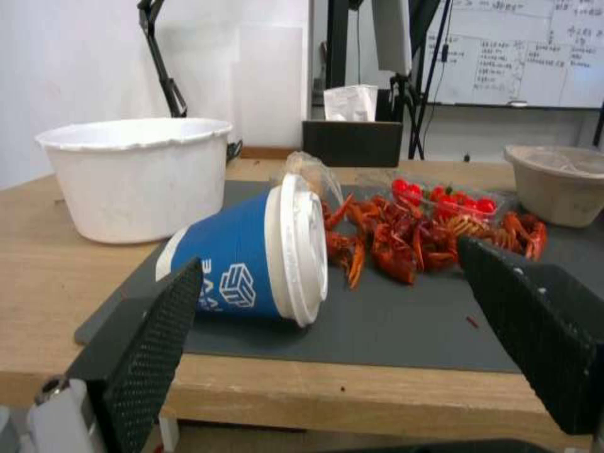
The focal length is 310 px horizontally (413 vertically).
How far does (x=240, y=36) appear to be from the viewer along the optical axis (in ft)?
2.267

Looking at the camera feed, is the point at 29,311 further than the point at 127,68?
No

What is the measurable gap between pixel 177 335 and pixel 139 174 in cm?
27.0

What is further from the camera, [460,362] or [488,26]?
[488,26]

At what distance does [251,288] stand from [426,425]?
128 mm

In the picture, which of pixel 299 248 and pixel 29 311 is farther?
pixel 29 311

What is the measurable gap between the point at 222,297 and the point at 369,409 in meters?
0.113

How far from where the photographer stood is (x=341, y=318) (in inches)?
9.82

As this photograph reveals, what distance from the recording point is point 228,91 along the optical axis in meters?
0.775

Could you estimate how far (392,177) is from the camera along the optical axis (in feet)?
2.097

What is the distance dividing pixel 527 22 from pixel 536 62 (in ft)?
0.791

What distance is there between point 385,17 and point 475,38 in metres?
1.356

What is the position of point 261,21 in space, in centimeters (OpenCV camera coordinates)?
(-9.6, -37.4, 73.0)

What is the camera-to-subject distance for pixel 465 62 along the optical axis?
2.290 meters

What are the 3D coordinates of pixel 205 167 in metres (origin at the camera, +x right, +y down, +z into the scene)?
(-0.117, -0.056, 0.372)

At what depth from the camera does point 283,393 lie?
190mm

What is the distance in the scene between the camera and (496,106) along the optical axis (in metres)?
2.380

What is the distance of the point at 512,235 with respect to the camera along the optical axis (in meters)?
0.318

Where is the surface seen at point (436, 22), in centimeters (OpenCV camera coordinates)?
(98.5, -113.4, 221.6)

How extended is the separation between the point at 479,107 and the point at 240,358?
273.0 centimetres

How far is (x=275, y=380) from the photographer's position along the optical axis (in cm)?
19.7

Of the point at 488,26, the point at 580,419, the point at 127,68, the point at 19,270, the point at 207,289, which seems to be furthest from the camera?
the point at 488,26

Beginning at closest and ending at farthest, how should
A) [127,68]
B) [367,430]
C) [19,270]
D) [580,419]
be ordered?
[580,419]
[367,430]
[19,270]
[127,68]
